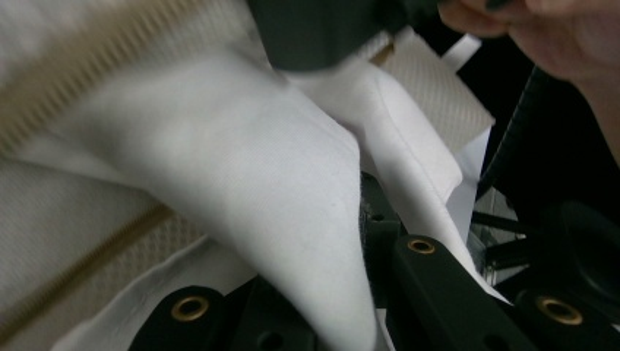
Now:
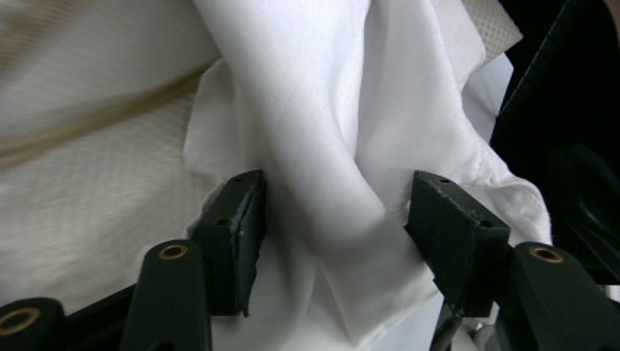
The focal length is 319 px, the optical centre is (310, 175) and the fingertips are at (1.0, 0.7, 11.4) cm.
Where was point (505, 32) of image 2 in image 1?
[475, 122]
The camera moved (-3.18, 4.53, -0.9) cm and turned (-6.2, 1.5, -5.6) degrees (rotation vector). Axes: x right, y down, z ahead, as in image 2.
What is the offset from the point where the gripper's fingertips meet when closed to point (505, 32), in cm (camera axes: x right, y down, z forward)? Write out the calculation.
In image 1: (475, 122)
Lens distortion: small
Without the rotation = (475, 122) rotated by (6.2, -1.5, 5.6) degrees = (474, 103)
Parallax in y = 103 - 32 = 71 px
Pixels from centre = 103 - 175 = -72 px
Depth = (focal length * move down - pixels from centre * move ahead) / parallax = (319 * 4.53 - (-72) * (-0.9)) / 71 = (1445.07 - 64.8) / 71 = 1380.27 / 71 = 19.4 cm
Right of the camera ≈ 12.0 cm
Down from the camera ≈ -8.8 cm
Offset = (right, down, depth) - fingertips = (12.0, -8.8, 19.4) - (1.0, 0.7, 11.4) = (11.0, -9.5, 8.0) cm
Between the fingers? no
